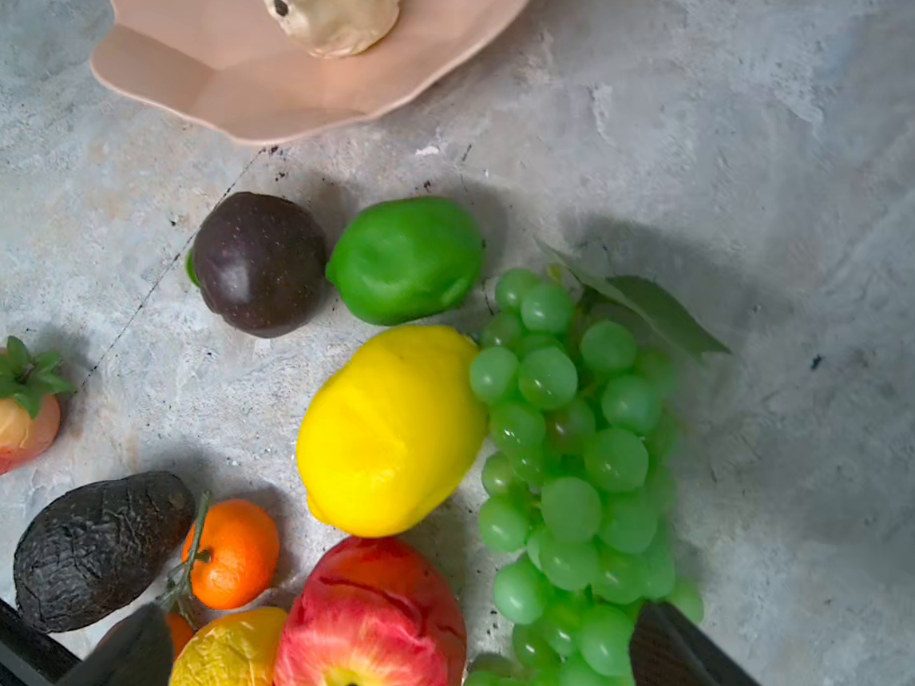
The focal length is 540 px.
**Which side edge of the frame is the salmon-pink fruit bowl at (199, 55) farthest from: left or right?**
right

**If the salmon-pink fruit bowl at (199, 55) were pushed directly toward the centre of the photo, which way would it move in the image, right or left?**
right

